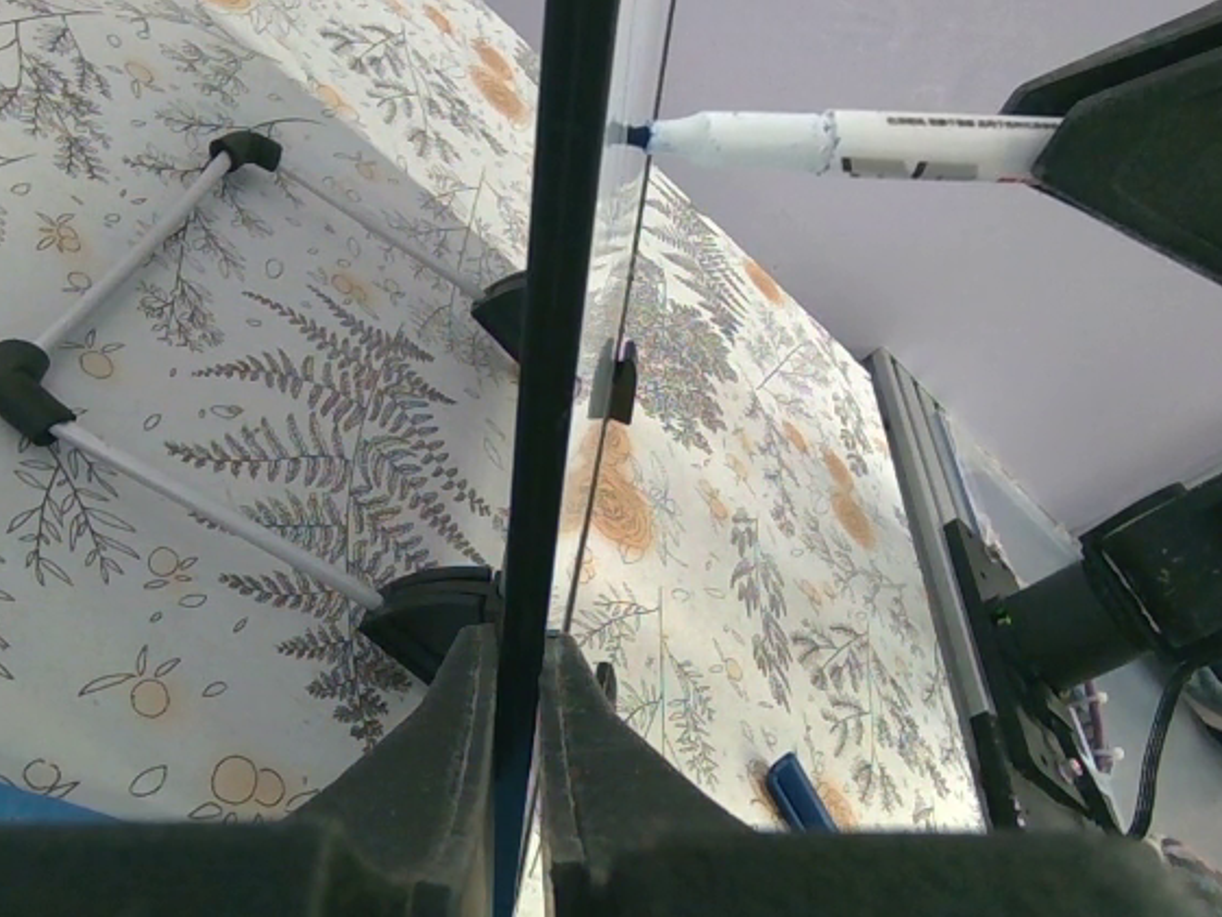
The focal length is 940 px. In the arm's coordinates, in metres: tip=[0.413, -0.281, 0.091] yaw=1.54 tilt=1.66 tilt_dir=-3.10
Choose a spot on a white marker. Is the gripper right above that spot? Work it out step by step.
White marker: at (870, 144)
Spot straight below the gripper: (273, 856)
Gap right in the picture ≈ 0.011 m
Gap up in the picture ≈ 0.063 m
Picture right, in the arm's axes = (cos(yaw), sin(yaw)) = (cos(1.54), sin(1.54)) = (0.031, 1.000)
Picture up, in the arm's axes = (-sin(yaw), cos(yaw)) = (-1.000, 0.031)
Move = gap right × picture right + gap up × picture up = 0.011 × (0.031, 1.000) + 0.063 × (-1.000, 0.031) = (-0.063, 0.013) m
Goal = tip + move = (0.413, -0.281) + (-0.063, 0.013) = (0.350, -0.268) m
Distance to move = √((-0.063)² + 0.013²) = 0.064 m
Lined up (within 0.02 m)? 0.064 ≥ 0.02, so no
